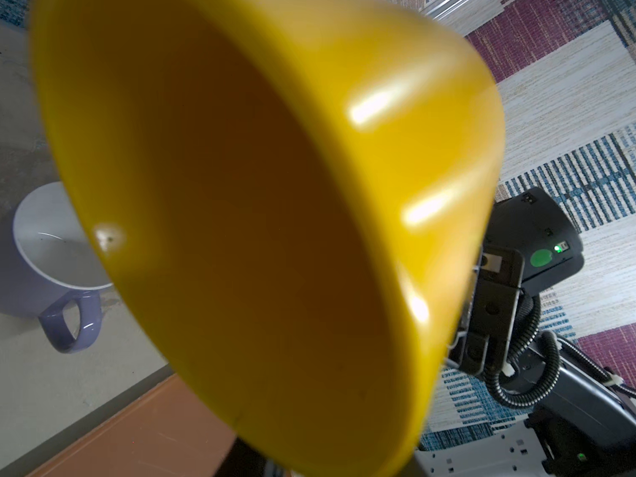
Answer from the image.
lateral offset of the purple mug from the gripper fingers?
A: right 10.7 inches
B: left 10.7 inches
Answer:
B
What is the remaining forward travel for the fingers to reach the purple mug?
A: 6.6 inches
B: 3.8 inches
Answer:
A
